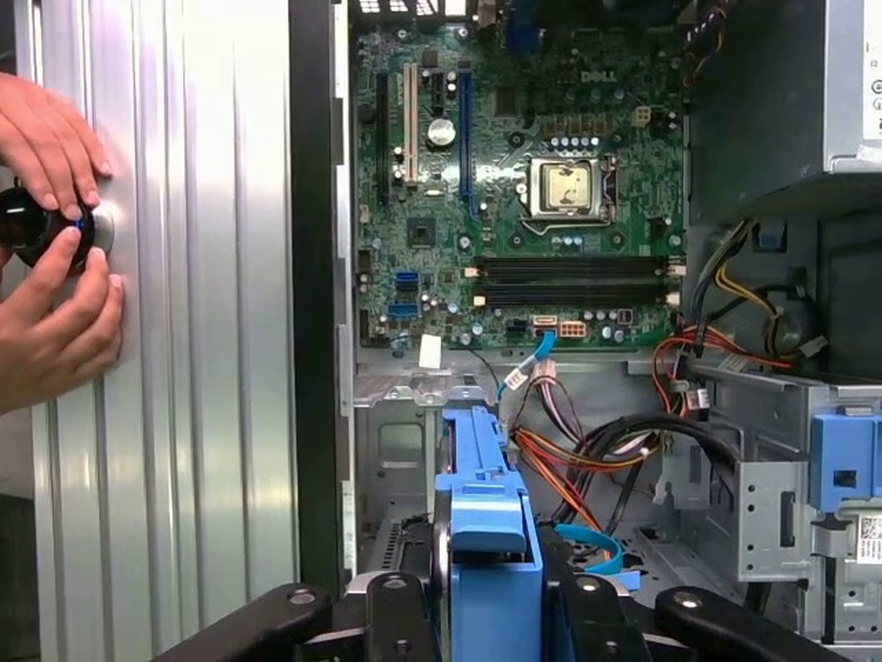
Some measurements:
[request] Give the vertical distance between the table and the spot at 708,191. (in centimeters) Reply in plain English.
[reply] It's 3.1 cm up.
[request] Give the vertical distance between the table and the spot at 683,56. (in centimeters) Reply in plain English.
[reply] It's 1.6 cm up.
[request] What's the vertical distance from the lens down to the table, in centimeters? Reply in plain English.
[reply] It's 42.7 cm up.
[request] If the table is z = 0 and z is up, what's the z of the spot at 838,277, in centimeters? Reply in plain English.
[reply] Its height is 2.3 cm.
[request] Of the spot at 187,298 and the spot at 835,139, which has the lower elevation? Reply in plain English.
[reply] It's the spot at 187,298.
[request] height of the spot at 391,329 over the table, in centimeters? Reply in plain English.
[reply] It's 1.5 cm up.
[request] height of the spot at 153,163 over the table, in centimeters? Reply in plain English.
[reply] It's 0.0 cm up.
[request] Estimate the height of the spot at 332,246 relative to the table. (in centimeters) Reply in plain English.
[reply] Its height is 17.1 cm.
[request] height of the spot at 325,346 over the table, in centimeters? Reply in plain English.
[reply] Its height is 17.1 cm.
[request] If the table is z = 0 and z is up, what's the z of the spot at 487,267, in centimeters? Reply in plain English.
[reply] Its height is 1.9 cm.
